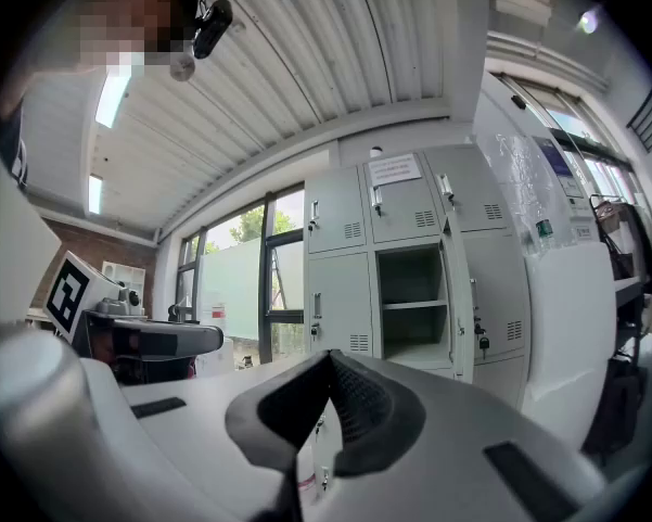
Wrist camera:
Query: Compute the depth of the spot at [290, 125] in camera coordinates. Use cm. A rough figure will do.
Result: 137 cm, roughly.
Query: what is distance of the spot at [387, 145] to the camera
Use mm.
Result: Roughly 1183 mm from the viewpoint.
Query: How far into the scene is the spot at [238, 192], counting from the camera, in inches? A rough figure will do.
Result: 73 in from the camera.
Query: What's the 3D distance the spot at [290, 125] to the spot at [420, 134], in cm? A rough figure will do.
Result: Straight line: 123 cm.
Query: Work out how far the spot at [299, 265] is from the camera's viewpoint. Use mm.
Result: It's about 1652 mm away.
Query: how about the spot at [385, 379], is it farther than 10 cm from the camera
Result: no
